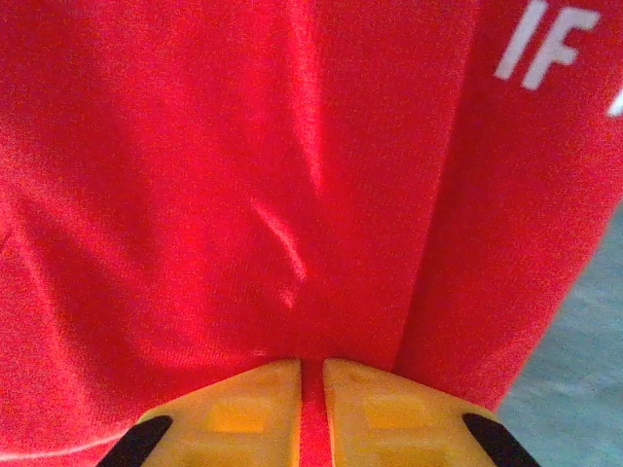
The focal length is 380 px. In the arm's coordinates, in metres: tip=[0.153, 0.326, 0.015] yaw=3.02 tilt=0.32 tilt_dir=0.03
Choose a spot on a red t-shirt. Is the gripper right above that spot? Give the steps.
Red t-shirt: pixel (247, 184)
Going straight down, the gripper lands at: (317, 373)
Gap right in the picture: about -0.018 m
Gap up in the picture: about 0.045 m
Picture right, in the arm's axes = (cos(yaw), sin(yaw)) = (cos(3.02), sin(3.02)) = (-0.993, 0.121)
Picture up, in the arm's axes = (-sin(yaw), cos(yaw)) = (-0.121, -0.993)
Move = gap right * picture right + gap up * picture up = -0.018 * (-0.993, 0.121) + 0.045 * (-0.121, -0.993) = (0.012, -0.047) m
Goal = tip + move = (0.153, 0.326) + (0.012, -0.047) = (0.165, 0.279) m
Distance to move = sqrt(0.012^2 + (-0.047)^2) = 0.049 m
Lined up (within 0.02 m)? 0.049 >= 0.02, so no
